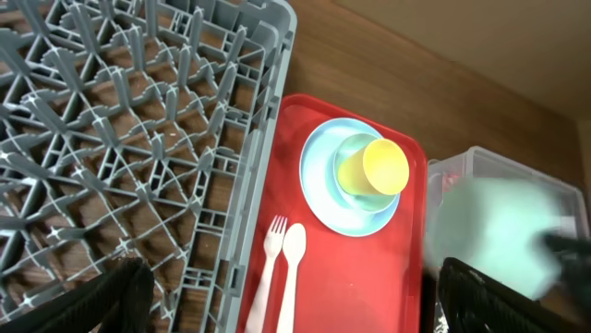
1. Compared to 21 centimeters, is the yellow cup wider? Answer yes or no.
No
